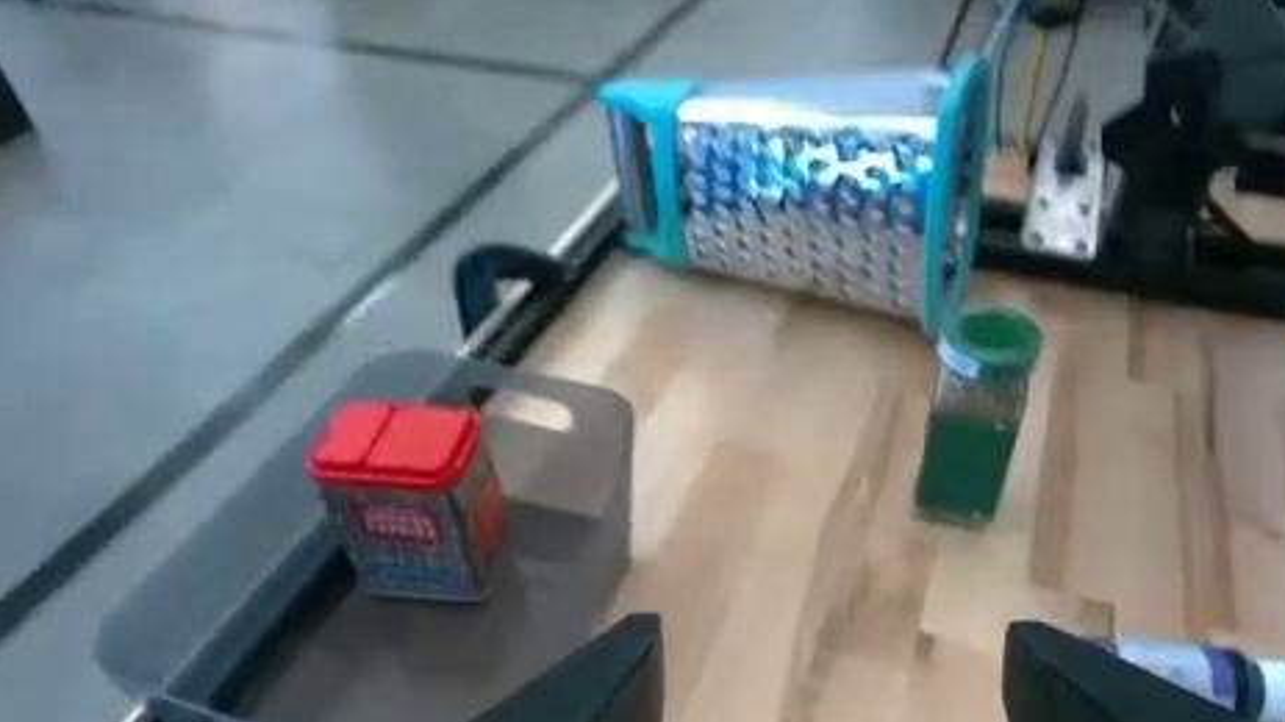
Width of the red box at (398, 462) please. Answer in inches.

I'd estimate 2.8 inches.

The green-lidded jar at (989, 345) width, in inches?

Close to 1.5 inches.

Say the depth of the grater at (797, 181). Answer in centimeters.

It's about 53.1 centimeters away.

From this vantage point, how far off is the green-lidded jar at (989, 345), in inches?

Roughly 15.7 inches from the viewpoint.

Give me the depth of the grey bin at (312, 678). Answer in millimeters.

About 395 millimeters.

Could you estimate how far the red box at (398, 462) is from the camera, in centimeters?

36.9 centimeters from the camera.

